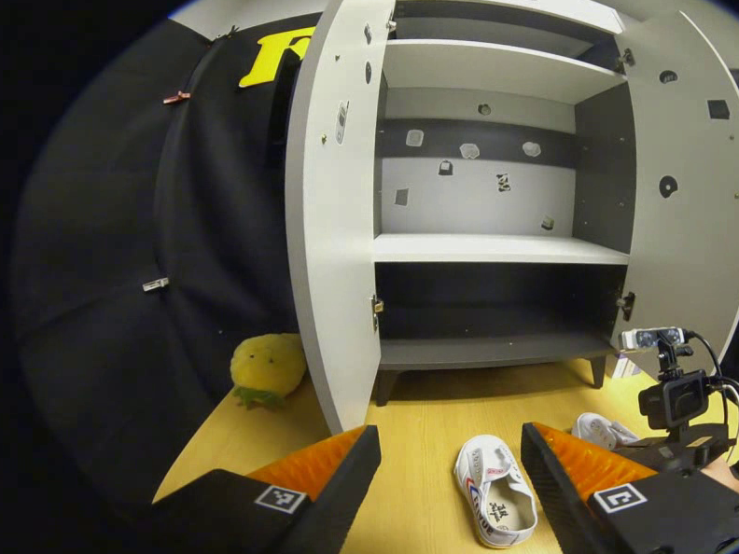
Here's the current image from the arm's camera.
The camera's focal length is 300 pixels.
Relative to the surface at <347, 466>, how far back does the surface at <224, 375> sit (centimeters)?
87.1
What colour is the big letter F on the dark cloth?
Yellow.
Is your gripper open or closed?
My gripper is open.
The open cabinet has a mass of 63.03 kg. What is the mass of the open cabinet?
63.03 kg.
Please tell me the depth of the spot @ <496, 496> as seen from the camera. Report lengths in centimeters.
26.7
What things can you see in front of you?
A cabinet, shoes, a plush toy, a camera and dark fabric.
